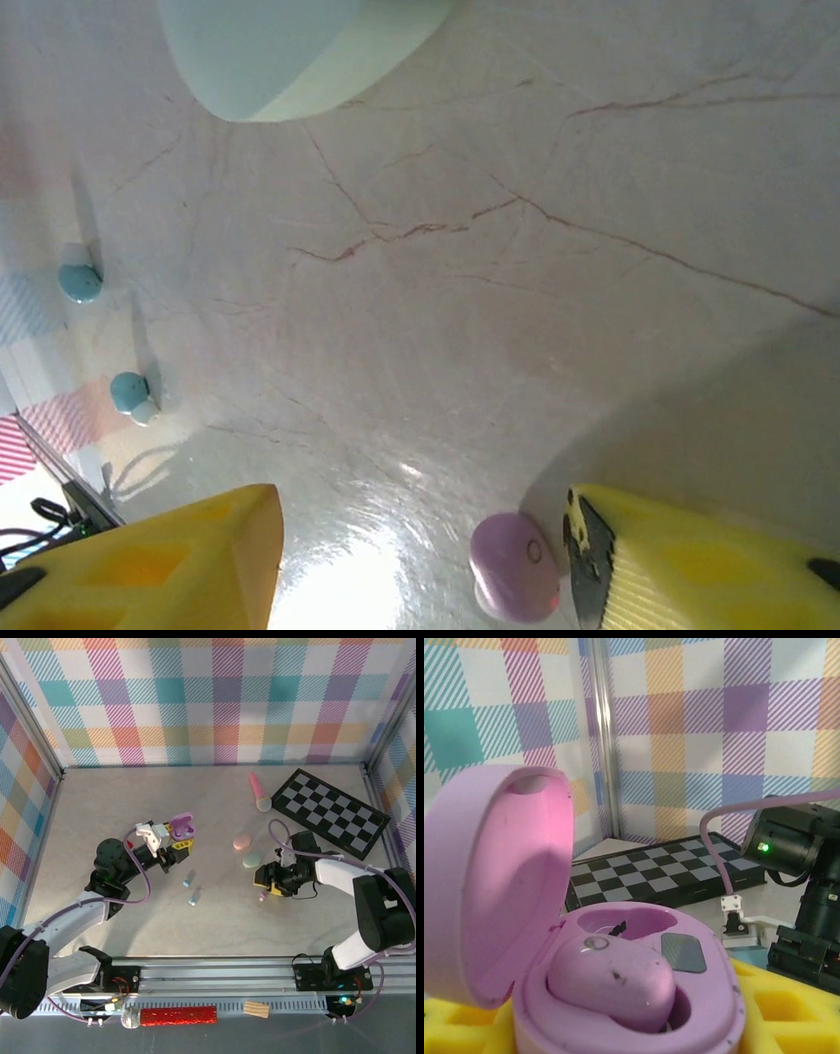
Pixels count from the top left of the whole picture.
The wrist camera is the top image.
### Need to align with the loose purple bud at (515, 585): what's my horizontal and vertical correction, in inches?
Right 0.7 inches, then down 0.7 inches.

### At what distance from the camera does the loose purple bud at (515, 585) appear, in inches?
3.9 inches.

